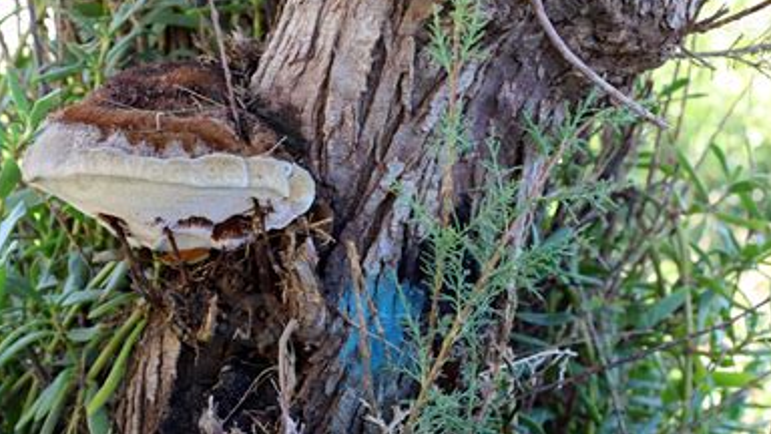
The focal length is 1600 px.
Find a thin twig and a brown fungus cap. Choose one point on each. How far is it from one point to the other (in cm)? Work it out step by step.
Thin twig: pixel (221, 45), depth ≈ 115.5 cm
Brown fungus cap: pixel (169, 161), depth ≈ 102.6 cm
Offset in the image plane ≈ 9.1 cm
Depth offset = 115.5 - 102.6 = 12.9 cm
Total distance = √(offset in the image plane² + depth offset²) = √(9.1² + 12.9²) = 15.8 cm
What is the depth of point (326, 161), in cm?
115.4
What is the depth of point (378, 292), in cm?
116.8
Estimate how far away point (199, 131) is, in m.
1.06
